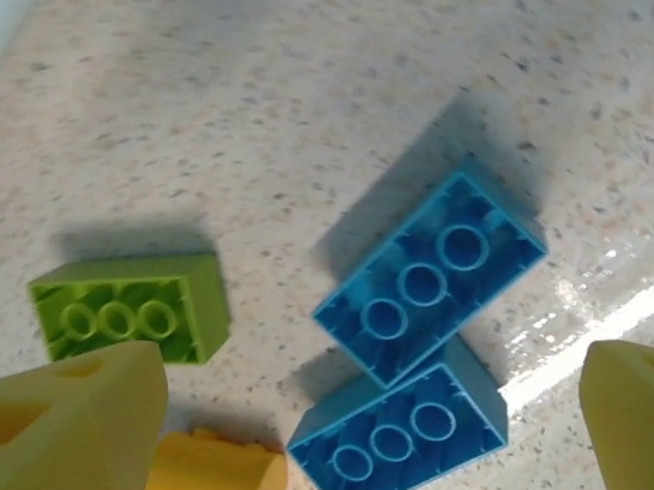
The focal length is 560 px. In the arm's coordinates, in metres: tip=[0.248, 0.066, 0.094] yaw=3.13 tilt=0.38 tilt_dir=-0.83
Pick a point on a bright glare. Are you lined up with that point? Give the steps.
Bright glare: pixel (639, 309)
Where the gripper would land: (429, 250)
Error right in the image ≈ 0.058 m
Error up in the image ≈ -0.021 m
Image right, in the arm's axes = (cos(yaw), sin(yaw)) = (cos(3.13), sin(3.13)) = (-1.000, 0.012)
Image up, in the arm's axes = (-sin(yaw), cos(yaw)) = (-0.012, -1.000)
Move = error right × image right + error up × image up = 0.058 × (-1.000, 0.012) + (-0.021) × (-0.012, -1.000) = (-0.058, 0.022) m
Goal = tip + move = (0.248, 0.066) + (-0.058, 0.022) = (0.190, 0.088) m
Distance to move = √((-0.058)² + 0.022²) = 0.062 m
Lined up (within 0.02 m)? 0.062 ≥ 0.02, so no
